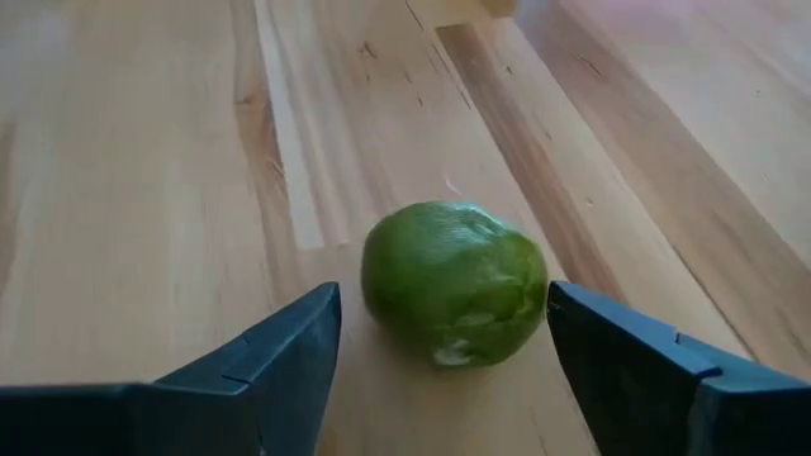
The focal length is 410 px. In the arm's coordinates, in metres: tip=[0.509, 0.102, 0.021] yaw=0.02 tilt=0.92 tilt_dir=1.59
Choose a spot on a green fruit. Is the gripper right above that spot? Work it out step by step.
Green fruit: at (454, 284)
Spot straight below the gripper: (452, 300)
Error right in the picture ~ -0.001 m
Error up in the picture ~ -0.001 m
Picture right, in the arm's axes = (cos(yaw), sin(yaw)) = (cos(0.02), sin(0.02)) = (1.000, 0.020)
Picture up, in the arm's axes = (-sin(yaw), cos(yaw)) = (-0.020, 1.000)
Move = error right * picture right + error up * picture up = -0.001 * (1.000, 0.020) + (-0.001) * (-0.020, 1.000) = (-0.001, -0.001) m
Goal = tip + move = (0.509, 0.102) + (-0.001, -0.001) = (0.508, 0.101) m
Distance to move = sqrt((-0.001)**2 + (-0.001)**2) = 0.001 m
Lined up (within 0.02 m)? 0.001 < 0.02, so yes
